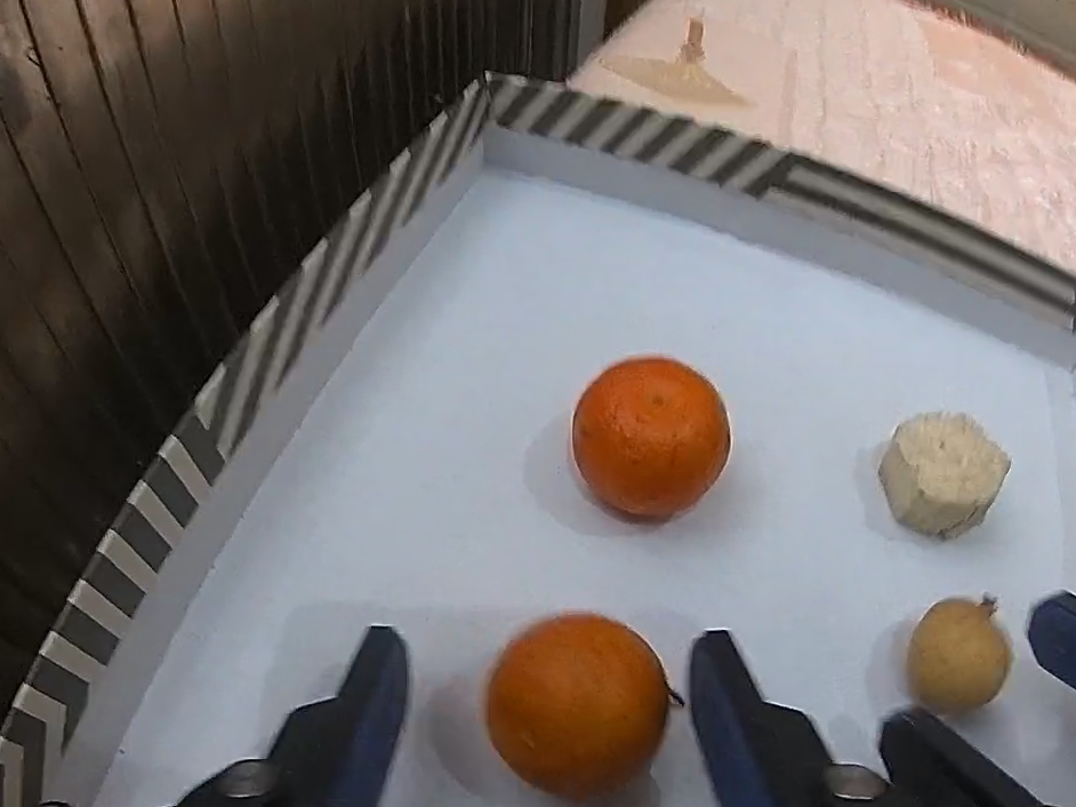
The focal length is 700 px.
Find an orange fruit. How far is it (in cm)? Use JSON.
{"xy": [576, 696], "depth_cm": 10.6}
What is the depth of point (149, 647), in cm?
12.4
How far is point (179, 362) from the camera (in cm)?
29.9
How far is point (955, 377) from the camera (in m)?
0.186
